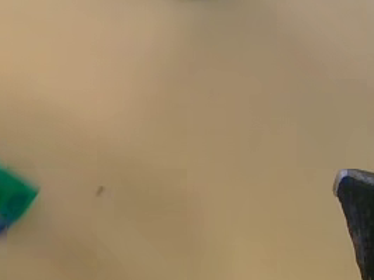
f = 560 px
Operator: distance camera the surface at (x=373, y=179)
Report lengths in centimeters.
Robot: approximately 9.8 cm
Operator: distance camera the surface at (x=76, y=193)
Report lengths in centimeters.
Robot: approximately 17.4 cm
Operator: distance camera the surface at (x=114, y=193)
Report lengths in centimeters.
Robot: approximately 18.0 cm
